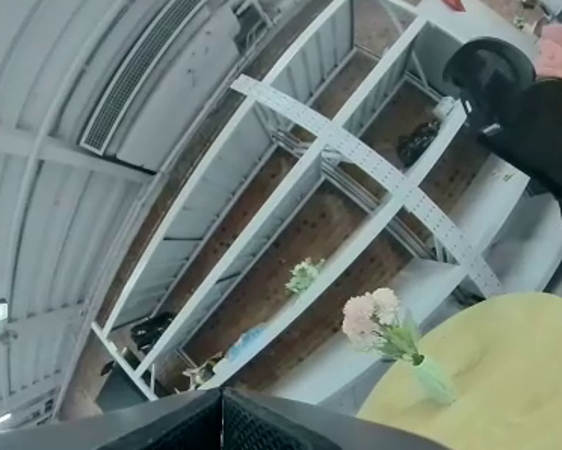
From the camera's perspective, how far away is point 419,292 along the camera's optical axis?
1092mm

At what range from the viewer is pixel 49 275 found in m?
1.539

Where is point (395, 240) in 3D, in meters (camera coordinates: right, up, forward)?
(0.798, -0.086, 1.594)

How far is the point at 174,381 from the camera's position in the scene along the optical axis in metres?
1.750

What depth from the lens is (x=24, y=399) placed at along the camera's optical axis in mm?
1507

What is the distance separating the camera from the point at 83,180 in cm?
150.9

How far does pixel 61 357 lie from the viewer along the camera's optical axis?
2.191 m

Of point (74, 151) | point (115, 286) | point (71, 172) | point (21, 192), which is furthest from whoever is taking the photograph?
point (115, 286)

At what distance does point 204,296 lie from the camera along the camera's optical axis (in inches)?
45.05

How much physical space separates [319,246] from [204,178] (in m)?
0.922

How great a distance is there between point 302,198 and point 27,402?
17.894 ft

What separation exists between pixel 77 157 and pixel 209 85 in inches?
44.84

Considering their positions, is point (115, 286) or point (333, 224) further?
point (115, 286)

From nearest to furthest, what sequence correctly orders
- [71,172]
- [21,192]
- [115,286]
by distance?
[21,192], [71,172], [115,286]

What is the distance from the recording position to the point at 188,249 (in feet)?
5.581

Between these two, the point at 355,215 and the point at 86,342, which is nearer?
the point at 355,215

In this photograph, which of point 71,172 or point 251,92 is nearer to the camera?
point 251,92

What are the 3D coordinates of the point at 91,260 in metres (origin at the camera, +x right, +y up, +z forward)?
(-2.135, -0.308, 2.017)

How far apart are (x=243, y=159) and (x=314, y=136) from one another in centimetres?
55.4

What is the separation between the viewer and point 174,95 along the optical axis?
1.510m

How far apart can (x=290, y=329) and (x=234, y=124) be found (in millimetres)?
1445

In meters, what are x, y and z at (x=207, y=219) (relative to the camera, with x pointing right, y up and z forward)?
(-0.536, 0.052, 1.653)

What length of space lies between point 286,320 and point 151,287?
114.6cm
